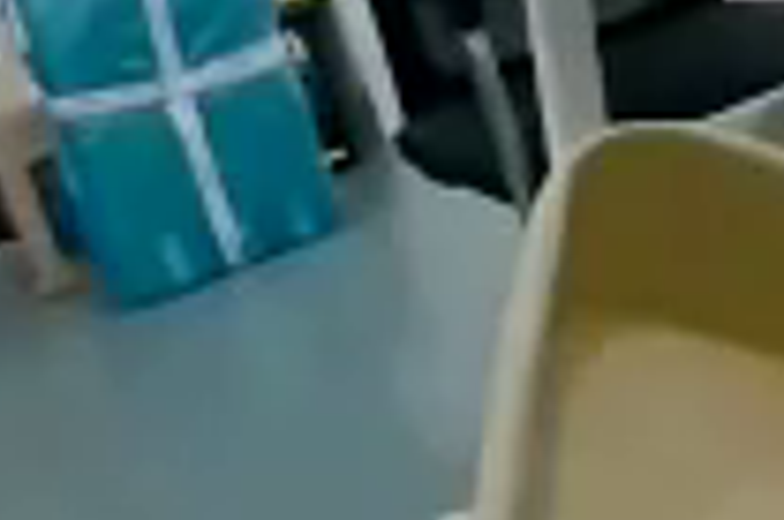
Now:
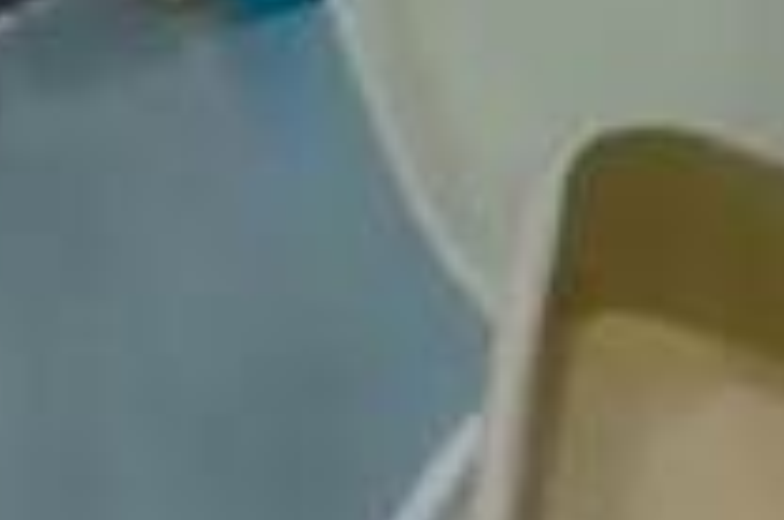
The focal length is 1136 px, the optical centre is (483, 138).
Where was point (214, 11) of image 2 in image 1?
[88, 303]
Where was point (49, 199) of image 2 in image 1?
out of view
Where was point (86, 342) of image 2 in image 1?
out of view
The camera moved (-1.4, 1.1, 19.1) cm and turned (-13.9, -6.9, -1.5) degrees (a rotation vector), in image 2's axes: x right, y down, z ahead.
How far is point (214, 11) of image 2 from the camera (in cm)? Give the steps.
In image 1: (88, 303)
Lens distortion: too large to triangulate
Depth by eye ~ 247.9 cm
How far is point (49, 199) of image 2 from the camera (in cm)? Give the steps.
In image 1: out of view, so can't triangulate
Depth by eye ~ 175.1 cm
